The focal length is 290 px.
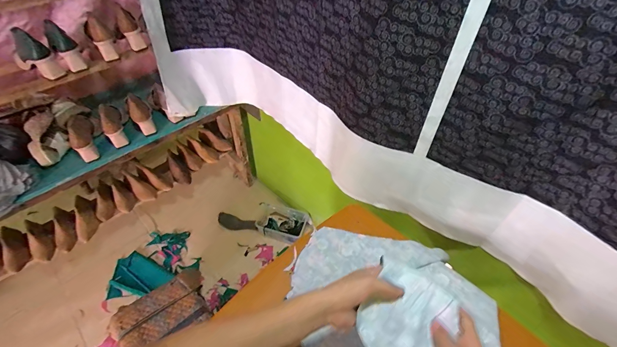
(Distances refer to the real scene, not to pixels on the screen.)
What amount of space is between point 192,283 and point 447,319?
3.083ft

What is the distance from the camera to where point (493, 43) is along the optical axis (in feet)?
1.603

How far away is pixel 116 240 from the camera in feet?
4.889

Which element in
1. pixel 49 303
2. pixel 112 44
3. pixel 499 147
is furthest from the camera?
pixel 49 303

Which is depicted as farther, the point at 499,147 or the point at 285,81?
the point at 285,81

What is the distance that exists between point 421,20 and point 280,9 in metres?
0.441

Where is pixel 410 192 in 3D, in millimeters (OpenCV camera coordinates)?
(275, 52, 795)

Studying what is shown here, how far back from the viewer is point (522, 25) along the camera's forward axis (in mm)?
452

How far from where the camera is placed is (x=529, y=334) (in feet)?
2.657

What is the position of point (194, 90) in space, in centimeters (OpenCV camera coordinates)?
(-43.8, -31.8, 113.4)

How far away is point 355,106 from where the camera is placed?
724mm

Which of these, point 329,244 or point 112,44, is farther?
point 112,44

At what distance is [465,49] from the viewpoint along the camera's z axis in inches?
20.51

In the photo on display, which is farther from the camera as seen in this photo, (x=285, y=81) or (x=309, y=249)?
(x=285, y=81)

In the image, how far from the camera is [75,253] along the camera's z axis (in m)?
1.392

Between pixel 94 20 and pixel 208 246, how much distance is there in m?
0.980

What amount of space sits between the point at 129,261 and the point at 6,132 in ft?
2.264

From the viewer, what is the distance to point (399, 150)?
28.56 inches

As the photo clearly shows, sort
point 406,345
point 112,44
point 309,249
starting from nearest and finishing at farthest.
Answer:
point 406,345, point 309,249, point 112,44

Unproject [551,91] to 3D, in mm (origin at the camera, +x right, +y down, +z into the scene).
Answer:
(394, -132, 477)

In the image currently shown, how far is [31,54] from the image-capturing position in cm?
93.6

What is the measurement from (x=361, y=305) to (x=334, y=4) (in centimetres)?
60.7

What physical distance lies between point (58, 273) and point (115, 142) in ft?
2.626
